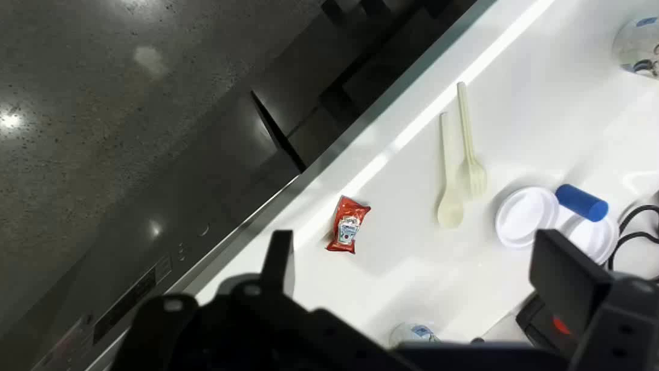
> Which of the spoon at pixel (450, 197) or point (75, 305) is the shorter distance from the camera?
spoon at pixel (450, 197)
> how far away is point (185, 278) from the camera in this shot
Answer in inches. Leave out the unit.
21.4
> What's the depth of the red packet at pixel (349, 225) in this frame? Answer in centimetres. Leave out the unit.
51.8
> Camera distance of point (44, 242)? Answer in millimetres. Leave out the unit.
1284
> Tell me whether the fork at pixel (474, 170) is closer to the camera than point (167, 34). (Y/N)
Y
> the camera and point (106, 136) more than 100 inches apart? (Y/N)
N
